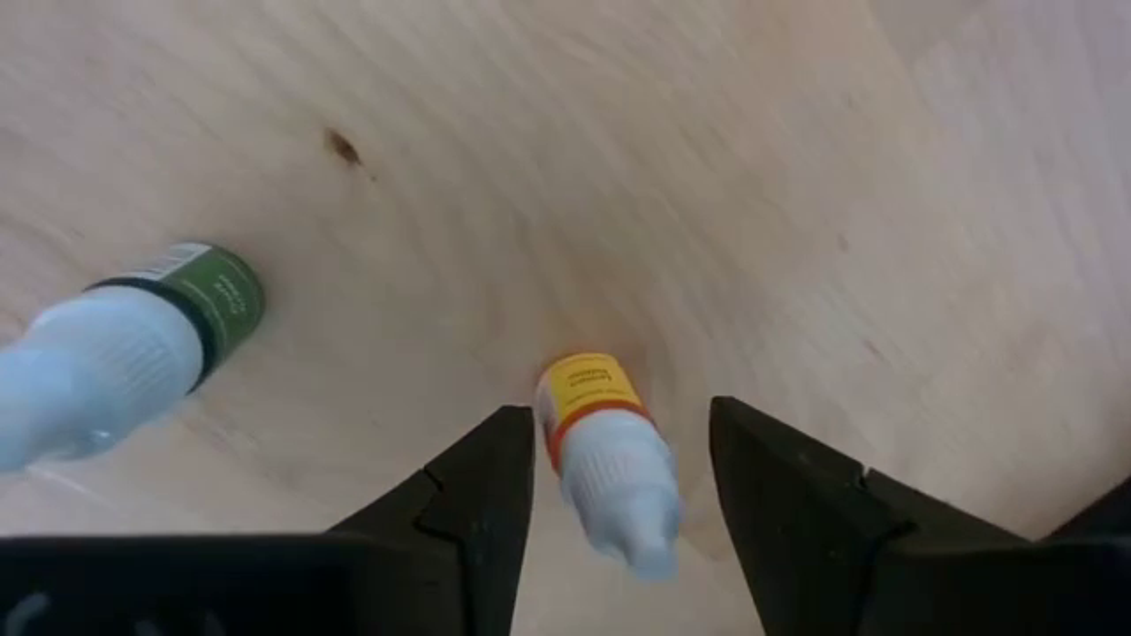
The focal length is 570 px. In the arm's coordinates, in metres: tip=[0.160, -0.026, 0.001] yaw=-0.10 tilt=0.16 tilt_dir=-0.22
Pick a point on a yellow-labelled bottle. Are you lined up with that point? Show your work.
Yellow-labelled bottle: at (601, 451)
Spot straight below the gripper: (623, 417)
Offset right in the picture ≈ -0.009 m
Offset up in the picture ≈ 0.010 m, ignoring height (the point only appears below the landing spot because of the viewpoint)
Picture right, in the arm's axes = (cos(yaw), sin(yaw)) = (cos(-0.10), sin(-0.10)) = (0.995, -0.100)
Picture up, in the arm's axes = (-sin(yaw), cos(yaw)) = (0.100, 0.995)
Move = offset right · picture right + offset up · picture up = -0.009 · (0.995, -0.100) + 0.010 · (0.100, 0.995) = (-0.008, 0.011) m
Goal = tip + move = (0.160, -0.026) + (-0.008, 0.011) = (0.152, -0.015) m
Distance to move = √((-0.008)² + 0.011²) = 0.014 m
Lined up (within 0.02 m)? 0.014 < 0.02, so yes
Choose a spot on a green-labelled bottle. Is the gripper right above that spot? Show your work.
Green-labelled bottle: at (133, 345)
Spot straight below the gripper: (623, 417)
Offset right in the picture ≈ -0.066 m
Offset up in the picture ≈ 0.030 m
Picture right, in the arm's axes = (cos(yaw), sin(yaw)) = (cos(-0.10), sin(-0.10)) = (0.995, -0.100)
Picture up, in the arm's axes = (-sin(yaw), cos(yaw)) = (0.100, 0.995)
Move = offset right · picture right + offset up · picture up = -0.066 · (0.995, -0.100) + 0.030 · (0.100, 0.995) = (-0.063, 0.036) m
Goal = tip + move = (0.160, -0.026) + (-0.063, 0.036) = (0.097, 0.010) m
Distance to move = √((-0.063)² + 0.036²) = 0.073 m
Lined up (within 0.02 m)? 0.073 ≥ 0.02, so no
